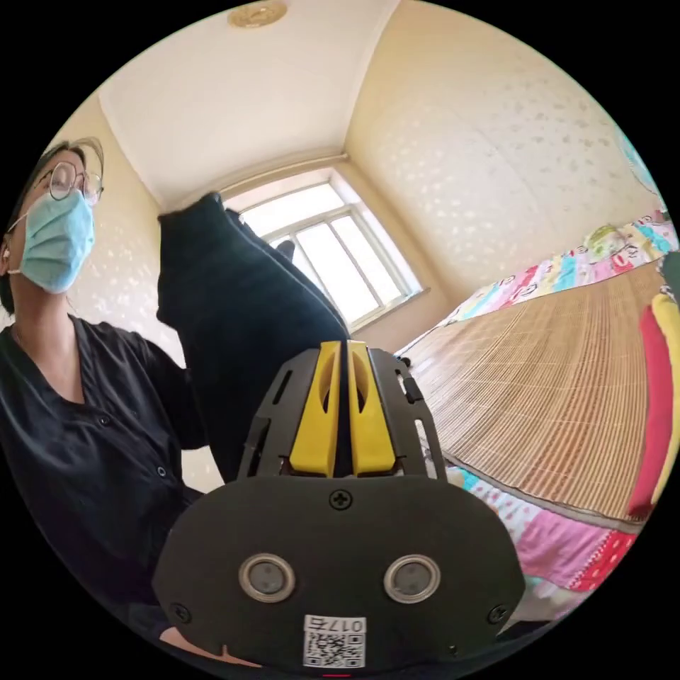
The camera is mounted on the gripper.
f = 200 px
What distance separates the spot at (474, 227) from the camera? (Unit: metres)
Answer: 1.46 meters or so.
What distance separates the spot at (482, 317) from the camera? (Unit: metres)
Answer: 0.99 meters or so.
What distance separates the spot at (514, 378) from the camera? (Unit: metres)
Answer: 0.40 meters or so.
What distance separates the spot at (358, 321) from the camera? (Unit: metres)
Answer: 2.18 meters or so.
What distance separates the spot at (419, 207) from the camera? (Unit: metres)
Answer: 1.89 meters or so.
What distance separates the spot at (445, 259) from the camera? (Unit: metres)
Answer: 2.01 meters or so.
At what distance from the camera does the spot at (399, 343) appear? (Unit: metres)
Answer: About 2.05 meters from the camera.
